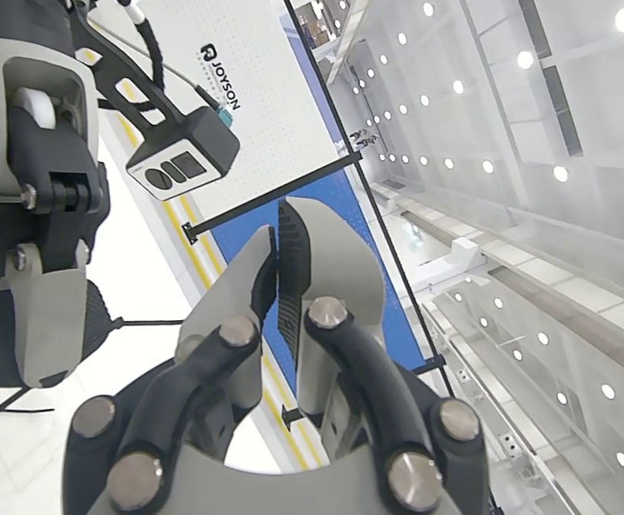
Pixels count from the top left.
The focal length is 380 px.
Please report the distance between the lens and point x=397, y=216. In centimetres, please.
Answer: It's 526.4 centimetres away.
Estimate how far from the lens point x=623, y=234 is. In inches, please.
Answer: I'd say 120.1 inches.
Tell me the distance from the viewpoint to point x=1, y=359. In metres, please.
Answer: Close to 0.146 metres.
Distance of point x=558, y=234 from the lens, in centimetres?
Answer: Point x=558, y=234 sits about 368.9 centimetres away.
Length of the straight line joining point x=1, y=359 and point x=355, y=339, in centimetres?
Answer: About 14.4 centimetres, straight-line.
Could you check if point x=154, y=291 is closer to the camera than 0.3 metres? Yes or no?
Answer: no
